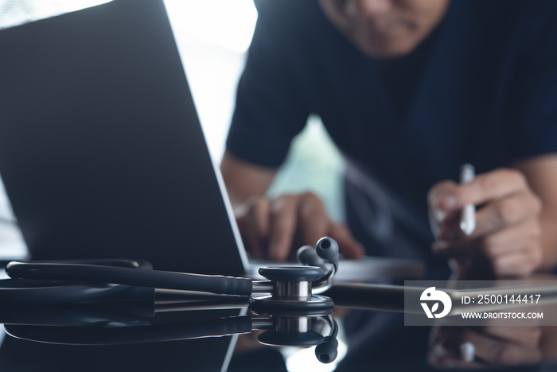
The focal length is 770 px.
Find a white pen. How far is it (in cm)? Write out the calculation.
Location: (468, 207)
Edge pixels: (467, 164), (469, 235)
Apparent size = sqrt((469 - 467)^2 + (235 - 164)^2) = 71 px
True size: about 6.7 cm
Depth = focal length * true size / apparent size = 770 * 6.7 / 71 = 72.7 cm
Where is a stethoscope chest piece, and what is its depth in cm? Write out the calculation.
Location: (291, 289)
Edge pixels: (250, 299), (330, 299)
Apparent size = 330 - 250 = 80 px
True size: about 4.9 cm
Depth = focal length * true size / apparent size = 770 * 4.9 / 80 = 47.2 cm
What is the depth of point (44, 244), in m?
0.656
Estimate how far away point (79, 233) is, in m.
0.617
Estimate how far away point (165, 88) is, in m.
0.529
